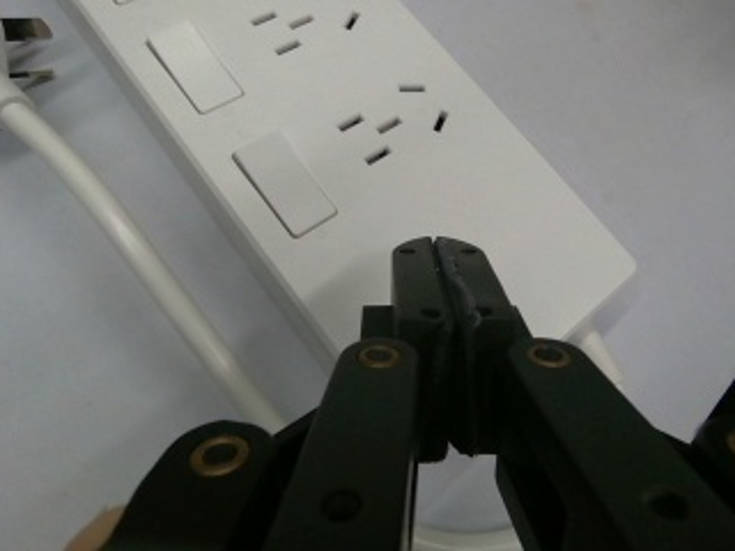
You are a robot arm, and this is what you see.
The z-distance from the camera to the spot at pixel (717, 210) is 0.182 metres.
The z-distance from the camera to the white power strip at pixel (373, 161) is 0.138 metres.
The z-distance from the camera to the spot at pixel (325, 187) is 0.133 metres.
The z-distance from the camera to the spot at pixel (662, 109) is 0.195 metres.
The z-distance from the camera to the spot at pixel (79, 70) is 0.166 metres.
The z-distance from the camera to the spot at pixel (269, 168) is 0.132 metres.
